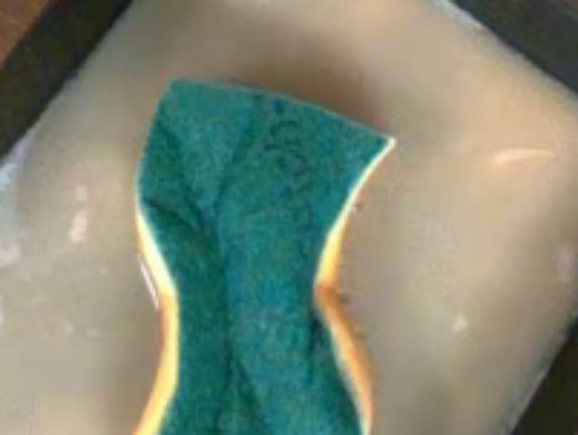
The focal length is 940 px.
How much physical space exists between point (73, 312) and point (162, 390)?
4.5 cm

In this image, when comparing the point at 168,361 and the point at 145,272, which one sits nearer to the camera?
the point at 168,361

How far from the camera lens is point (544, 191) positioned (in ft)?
0.972

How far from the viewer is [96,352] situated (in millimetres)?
289

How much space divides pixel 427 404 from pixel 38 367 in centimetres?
11.7

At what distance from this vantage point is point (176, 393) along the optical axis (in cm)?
26.0

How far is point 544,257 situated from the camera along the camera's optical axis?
295 mm

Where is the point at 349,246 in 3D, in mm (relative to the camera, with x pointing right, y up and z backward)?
(20, -9, -294)

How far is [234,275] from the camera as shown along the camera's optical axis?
26.2 centimetres

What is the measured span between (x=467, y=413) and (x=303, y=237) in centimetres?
8.1

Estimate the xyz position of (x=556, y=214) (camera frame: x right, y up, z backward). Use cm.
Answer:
(8.7, 0.1, -29.6)

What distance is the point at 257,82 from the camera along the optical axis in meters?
0.296

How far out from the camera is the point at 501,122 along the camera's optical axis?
0.298 metres

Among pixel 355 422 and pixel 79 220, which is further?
pixel 79 220

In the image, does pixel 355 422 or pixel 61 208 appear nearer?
pixel 355 422

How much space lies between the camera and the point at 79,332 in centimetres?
29.0

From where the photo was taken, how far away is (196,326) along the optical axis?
261 mm

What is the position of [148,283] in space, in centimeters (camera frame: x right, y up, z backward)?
(-4.1, -2.0, -29.1)

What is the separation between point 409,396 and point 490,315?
0.036 meters

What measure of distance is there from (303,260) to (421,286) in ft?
0.161

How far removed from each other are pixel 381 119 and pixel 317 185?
44 mm
